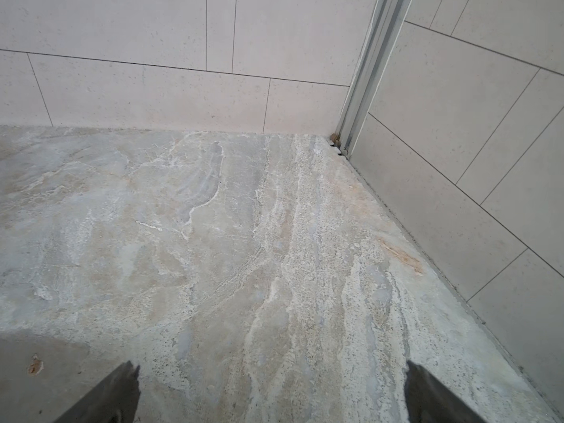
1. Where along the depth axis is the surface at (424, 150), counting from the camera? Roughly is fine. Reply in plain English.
Looks like 38 centimetres.
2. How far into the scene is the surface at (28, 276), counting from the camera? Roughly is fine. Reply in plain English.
It's about 19 centimetres away.
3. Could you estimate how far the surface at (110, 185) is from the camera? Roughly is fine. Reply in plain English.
Roughly 28 centimetres from the viewpoint.
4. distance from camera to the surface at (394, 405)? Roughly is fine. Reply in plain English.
That's 18 centimetres.
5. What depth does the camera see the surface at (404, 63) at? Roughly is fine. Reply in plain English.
Roughly 40 centimetres from the viewpoint.
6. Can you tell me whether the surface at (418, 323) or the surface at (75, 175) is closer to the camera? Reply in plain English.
The surface at (418, 323) is closer to the camera.
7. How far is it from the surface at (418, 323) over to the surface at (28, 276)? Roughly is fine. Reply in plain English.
Roughly 32 centimetres.
